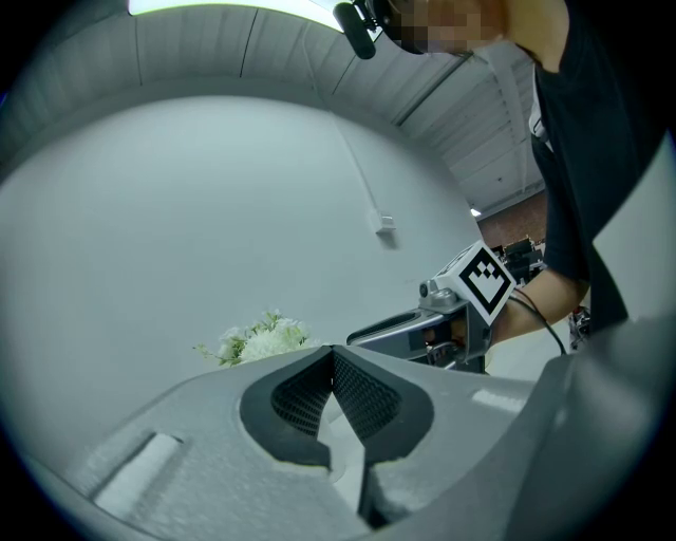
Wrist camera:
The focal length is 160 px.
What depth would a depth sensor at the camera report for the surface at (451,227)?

About 84.5 cm

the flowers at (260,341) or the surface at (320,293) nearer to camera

The flowers at (260,341)

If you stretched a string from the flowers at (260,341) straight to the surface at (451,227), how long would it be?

About 109.2 cm

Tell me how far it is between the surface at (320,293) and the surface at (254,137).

About 59.2 cm

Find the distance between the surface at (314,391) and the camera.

About 8.3 cm

